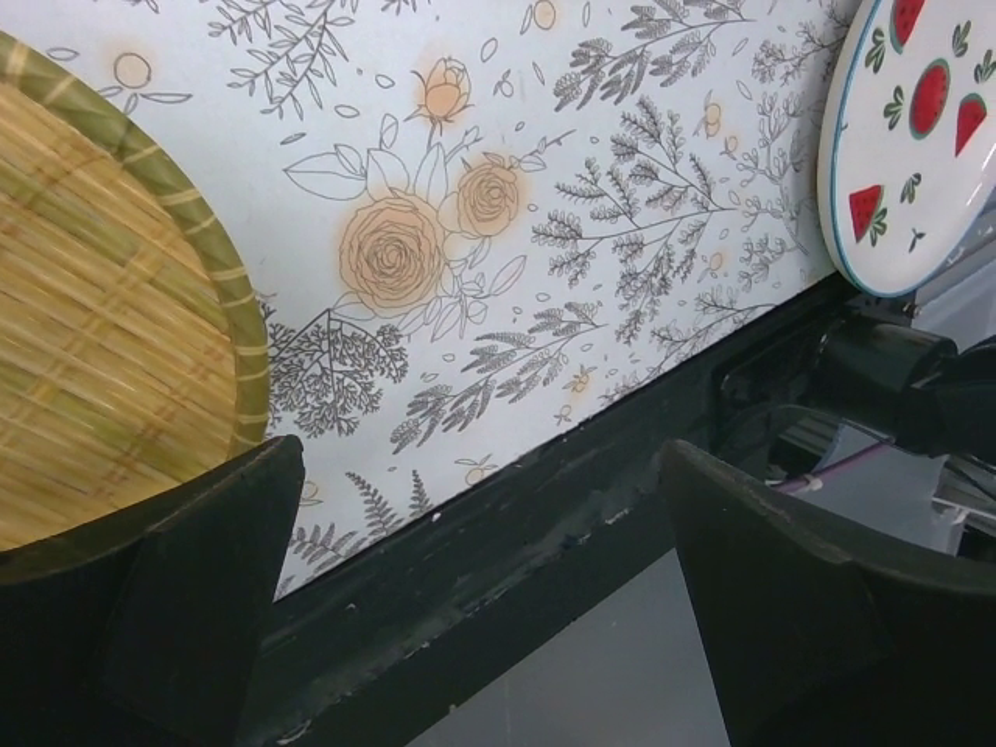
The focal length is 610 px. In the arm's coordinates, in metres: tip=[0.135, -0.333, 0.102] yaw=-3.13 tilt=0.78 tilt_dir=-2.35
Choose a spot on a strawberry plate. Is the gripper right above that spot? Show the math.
Strawberry plate: pixel (908, 140)
Where the gripper would land: (346, 361)
Gap right in the picture ≈ 0.332 m
Gap up in the picture ≈ 0.076 m
Picture right, in the arm's axes = (cos(yaw), sin(yaw)) = (cos(-3.13), sin(-3.13)) = (-1.000, -0.012)
Picture up, in the arm's axes = (-sin(yaw), cos(yaw)) = (0.012, -1.000)
Move = gap right × picture right + gap up × picture up = 0.332 × (-1.000, -0.012) + 0.076 × (0.012, -1.000) = (-0.331, -0.080) m
New position = tip + move = (0.135, -0.333) + (-0.331, -0.080) = (-0.196, -0.413) m
Length of the move = √((-0.331)² + (-0.080)²) = 0.341 m
Lined up (within 0.02 m)? 0.341 ≥ 0.02, so no
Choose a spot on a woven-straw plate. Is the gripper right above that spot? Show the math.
Woven-straw plate: pixel (136, 372)
Where the gripper would land: (346, 361)
Gap right in the picture ≈ -0.065 m
Gap up in the picture ≈ 0.012 m
Picture right, in the arm's axes = (cos(yaw), sin(yaw)) = (cos(-3.13), sin(-3.13)) = (-1.000, -0.012)
Picture up, in the arm's axes = (-sin(yaw), cos(yaw)) = (0.012, -1.000)
Move = gap right × picture right + gap up × picture up = -0.065 × (-1.000, -0.012) + 0.012 × (0.012, -1.000) = (0.065, -0.011) m
New position = tip + move = (0.135, -0.333) + (0.065, -0.011) = (0.200, -0.344) m
Length of the move = √(0.065² + (-0.011)²) = 0.066 m
Lined up (within 0.02 m)? 0.066 ≥ 0.02, so no
